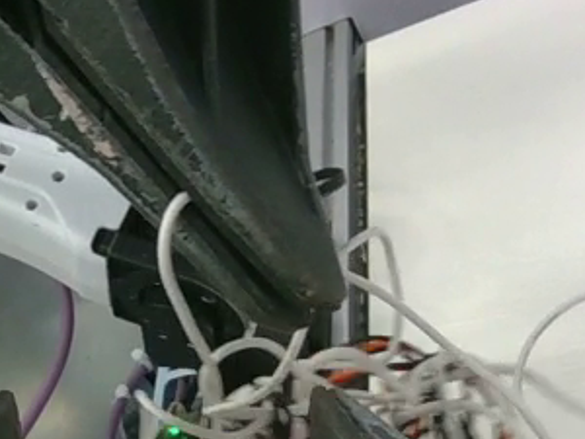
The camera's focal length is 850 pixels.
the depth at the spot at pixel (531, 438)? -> approx. 0.397 m
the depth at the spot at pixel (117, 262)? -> approx. 0.363 m
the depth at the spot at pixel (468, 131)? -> approx. 0.544 m
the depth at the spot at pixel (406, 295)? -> approx. 0.480 m
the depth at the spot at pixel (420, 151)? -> approx. 0.553 m
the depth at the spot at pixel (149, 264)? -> approx. 0.359 m
